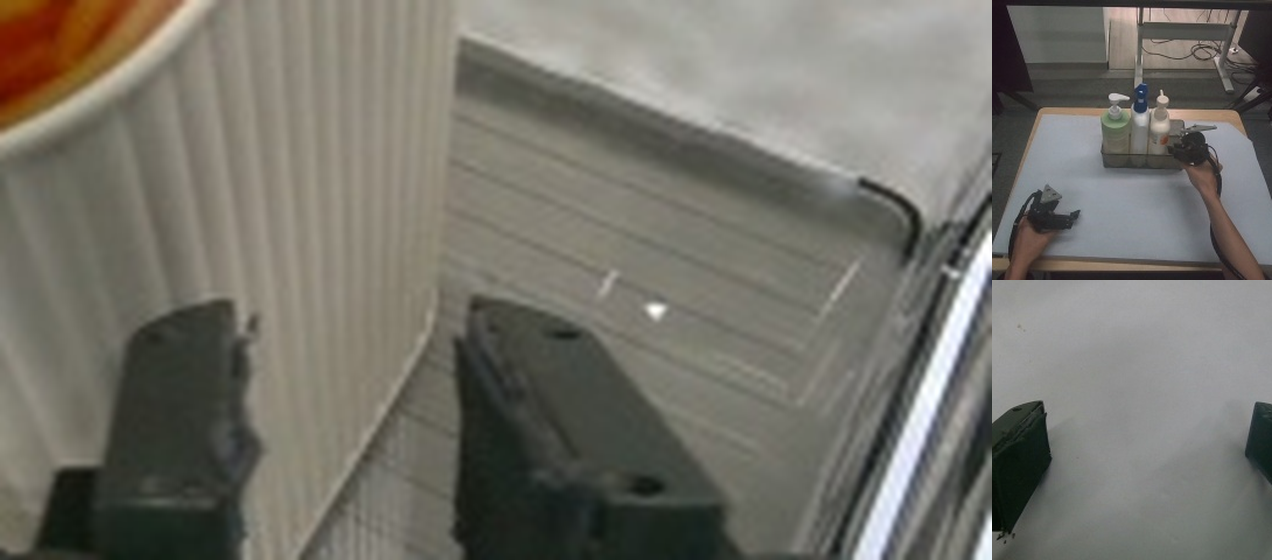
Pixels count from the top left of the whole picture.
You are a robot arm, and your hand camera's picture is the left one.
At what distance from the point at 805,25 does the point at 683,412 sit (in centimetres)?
6.7

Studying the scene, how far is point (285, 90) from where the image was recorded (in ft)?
0.355

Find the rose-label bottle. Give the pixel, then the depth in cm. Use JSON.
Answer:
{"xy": [240, 196], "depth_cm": 9.6}

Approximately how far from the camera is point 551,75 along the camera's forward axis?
0.243 metres

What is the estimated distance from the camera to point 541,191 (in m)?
0.228

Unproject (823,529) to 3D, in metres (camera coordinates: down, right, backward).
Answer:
(0.034, 0.043, -0.173)

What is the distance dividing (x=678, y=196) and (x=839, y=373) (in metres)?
0.042

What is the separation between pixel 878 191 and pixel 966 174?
0.023m

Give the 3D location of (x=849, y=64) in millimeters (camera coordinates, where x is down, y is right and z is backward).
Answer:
(-35, 56, -215)

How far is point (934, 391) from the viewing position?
18.3 centimetres

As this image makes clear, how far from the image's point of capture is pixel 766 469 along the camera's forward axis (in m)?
0.200

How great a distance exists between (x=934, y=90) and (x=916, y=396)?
2.37 inches

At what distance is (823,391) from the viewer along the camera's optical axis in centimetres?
20.9

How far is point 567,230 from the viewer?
0.732ft

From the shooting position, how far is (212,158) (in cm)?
8.8
